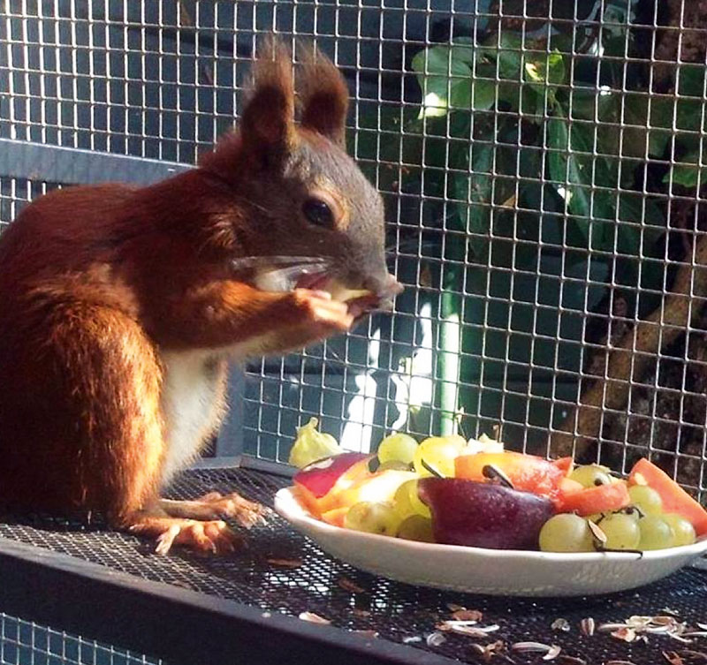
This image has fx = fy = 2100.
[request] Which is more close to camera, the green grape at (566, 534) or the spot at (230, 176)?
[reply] green grape at (566, 534)
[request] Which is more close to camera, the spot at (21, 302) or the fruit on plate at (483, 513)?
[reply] fruit on plate at (483, 513)
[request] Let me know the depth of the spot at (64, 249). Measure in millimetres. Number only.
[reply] 847
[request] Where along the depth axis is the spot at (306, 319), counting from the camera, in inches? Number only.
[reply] 31.9
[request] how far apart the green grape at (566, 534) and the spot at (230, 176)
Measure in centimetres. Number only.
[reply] 23.3
